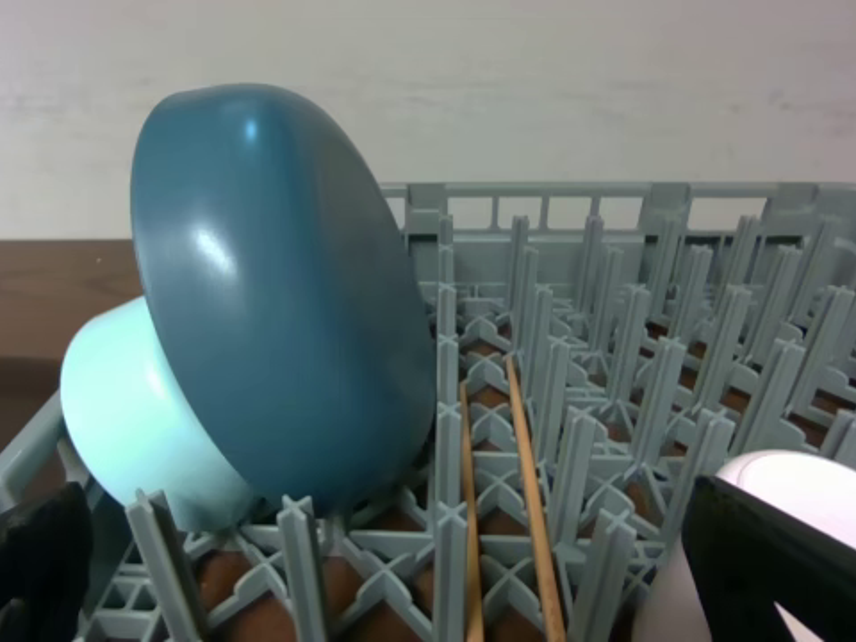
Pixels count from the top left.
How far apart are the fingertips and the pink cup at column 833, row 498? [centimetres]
Roughly 15.5 centimetres.
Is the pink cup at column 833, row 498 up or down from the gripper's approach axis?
For pointing at the pink cup at column 833, row 498, the required vertical shift in the gripper's own frame is down.
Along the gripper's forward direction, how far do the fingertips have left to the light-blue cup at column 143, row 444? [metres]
That'd be 0.111 metres.
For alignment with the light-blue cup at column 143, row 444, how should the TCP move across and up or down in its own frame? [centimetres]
It's 9.7 centimetres left and 6.7 centimetres down in the gripper's frame.
